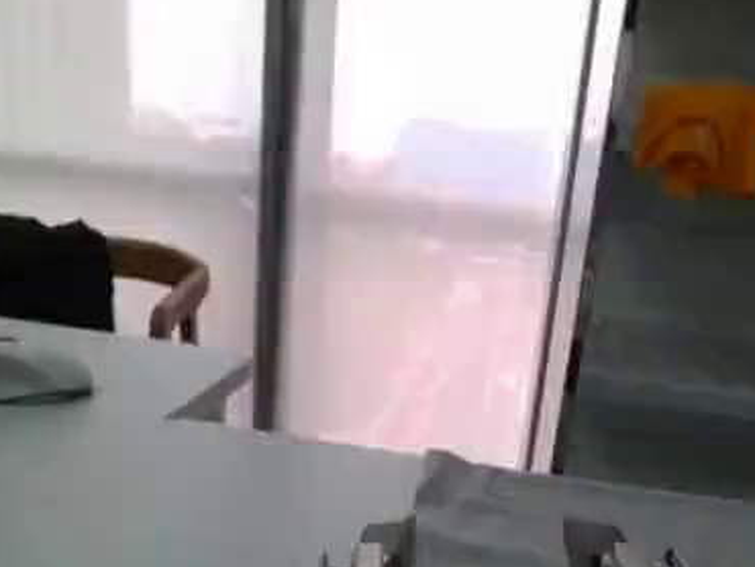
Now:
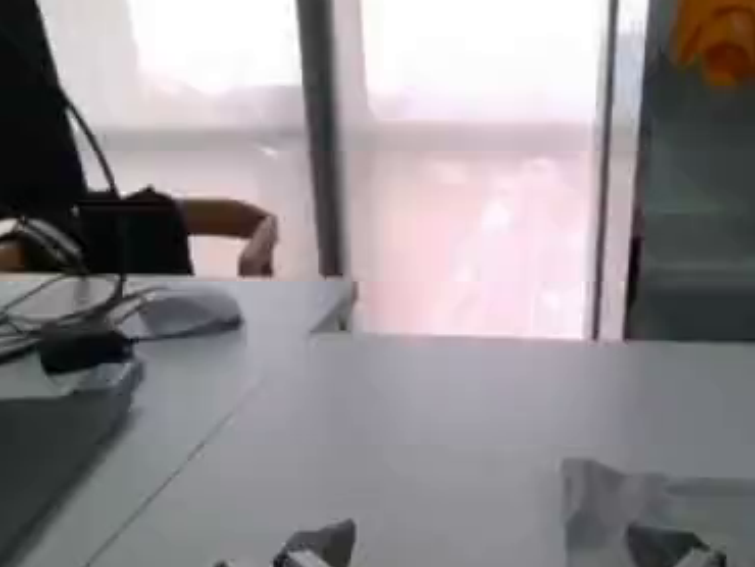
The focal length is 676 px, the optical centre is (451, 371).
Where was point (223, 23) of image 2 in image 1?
[186, 66]
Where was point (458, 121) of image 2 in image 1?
[416, 196]
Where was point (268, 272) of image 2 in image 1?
[185, 330]
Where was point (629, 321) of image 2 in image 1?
[563, 434]
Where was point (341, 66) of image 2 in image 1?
[303, 125]
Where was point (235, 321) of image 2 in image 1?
[83, 391]
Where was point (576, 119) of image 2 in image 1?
[538, 206]
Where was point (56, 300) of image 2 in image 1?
out of view
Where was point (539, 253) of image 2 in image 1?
[485, 341]
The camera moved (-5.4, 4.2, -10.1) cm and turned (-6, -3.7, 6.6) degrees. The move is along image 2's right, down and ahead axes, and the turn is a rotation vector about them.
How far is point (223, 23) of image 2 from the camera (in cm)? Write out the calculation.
Same point in image 1: (186, 66)
Lens distortion: small
With the camera's turn undone = (186, 66) rotated by (6, 3.7, -6.6) degrees = (185, 17)
Disparity in x = 185 - 223 = -38 px
Pixels from centre = 185 - 451 = -266 px
Depth = (focal length × move right - pixels from centre × move ahead) / disparity = (676 × (-5.4) - (-266) × (-10.1)) / (-38) = (-3650.4 - 2686.6) / (-38) = -6337 / (-38) = 166.8 cm
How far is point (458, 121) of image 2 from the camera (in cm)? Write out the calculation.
Same point in image 1: (416, 196)
Lens distortion: small
With the camera's turn undone = (416, 196) rotated by (6, 3.7, -6.6) degrees = (435, 122)
Disparity in x = 435 - 458 = -23 px
Pixels from centre = 435 - 451 = -16 px
Depth = (focal length × move right - pixels from centre × move ahead) / disparity = (676 × (-5.4) - (-16) × (-10.1)) / (-23) = (-3650.4 - 161.6) / (-23) = -3812 / (-23) = 165.7 cm
